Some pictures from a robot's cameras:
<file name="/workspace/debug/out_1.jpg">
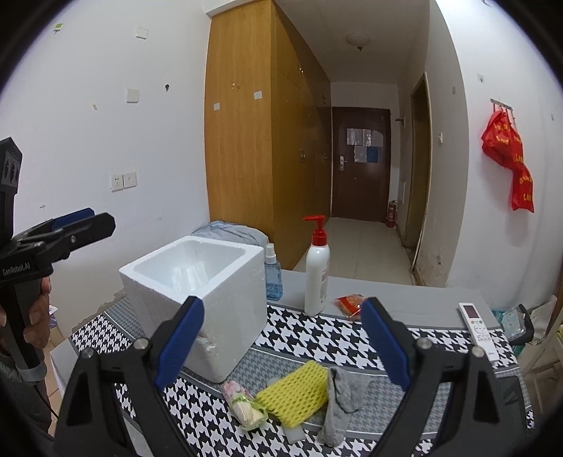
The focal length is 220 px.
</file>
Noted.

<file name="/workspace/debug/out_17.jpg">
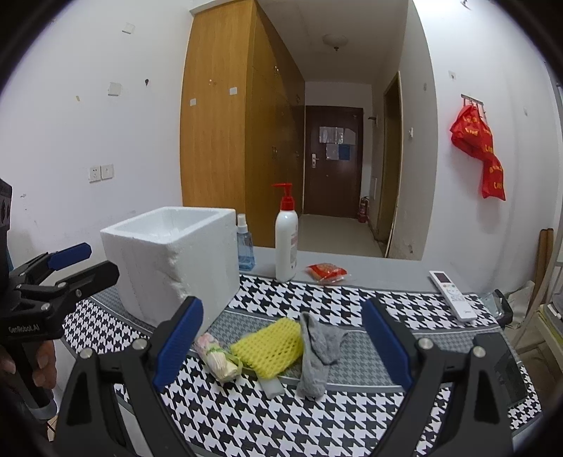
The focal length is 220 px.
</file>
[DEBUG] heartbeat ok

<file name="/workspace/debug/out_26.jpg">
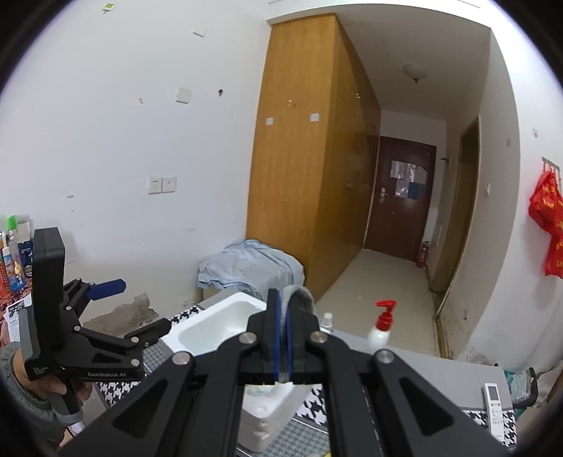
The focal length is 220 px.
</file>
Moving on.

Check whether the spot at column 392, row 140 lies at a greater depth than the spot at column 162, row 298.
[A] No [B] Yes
B
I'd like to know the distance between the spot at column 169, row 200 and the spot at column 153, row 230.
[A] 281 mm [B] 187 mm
B
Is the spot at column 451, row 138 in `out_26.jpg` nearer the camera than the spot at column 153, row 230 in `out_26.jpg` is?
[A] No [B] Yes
A
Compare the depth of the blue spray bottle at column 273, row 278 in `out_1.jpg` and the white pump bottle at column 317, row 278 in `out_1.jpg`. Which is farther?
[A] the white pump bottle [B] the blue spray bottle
B
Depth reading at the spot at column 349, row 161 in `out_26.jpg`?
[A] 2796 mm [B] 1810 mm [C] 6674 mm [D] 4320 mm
B
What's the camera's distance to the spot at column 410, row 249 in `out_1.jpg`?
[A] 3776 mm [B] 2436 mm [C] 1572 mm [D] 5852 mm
B
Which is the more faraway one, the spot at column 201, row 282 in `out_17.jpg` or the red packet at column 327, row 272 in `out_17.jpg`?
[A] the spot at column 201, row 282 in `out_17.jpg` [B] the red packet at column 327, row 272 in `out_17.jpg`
B
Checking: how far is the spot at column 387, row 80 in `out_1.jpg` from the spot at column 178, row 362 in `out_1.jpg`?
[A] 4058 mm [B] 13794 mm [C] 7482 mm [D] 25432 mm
A
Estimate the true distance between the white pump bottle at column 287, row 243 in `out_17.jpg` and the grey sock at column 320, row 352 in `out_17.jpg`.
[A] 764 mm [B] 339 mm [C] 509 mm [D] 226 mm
D
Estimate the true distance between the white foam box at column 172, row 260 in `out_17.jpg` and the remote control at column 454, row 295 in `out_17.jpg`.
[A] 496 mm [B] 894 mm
A
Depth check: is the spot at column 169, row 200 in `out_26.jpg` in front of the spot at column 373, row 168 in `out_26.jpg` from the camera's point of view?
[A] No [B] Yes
B
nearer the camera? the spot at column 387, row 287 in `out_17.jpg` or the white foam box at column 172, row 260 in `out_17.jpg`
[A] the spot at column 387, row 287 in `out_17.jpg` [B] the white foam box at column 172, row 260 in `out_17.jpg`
B
